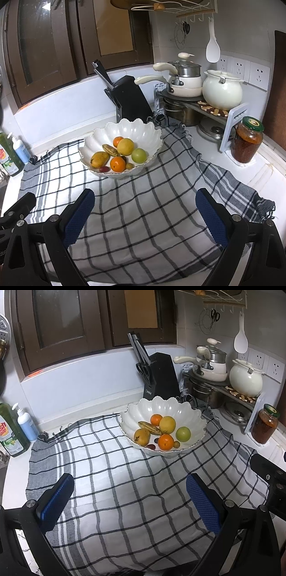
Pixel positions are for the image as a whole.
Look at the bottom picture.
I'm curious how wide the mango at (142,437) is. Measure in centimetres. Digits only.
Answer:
4.8
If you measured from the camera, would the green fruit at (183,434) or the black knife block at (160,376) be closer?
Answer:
green fruit
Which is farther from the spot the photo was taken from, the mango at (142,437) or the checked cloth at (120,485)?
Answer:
mango
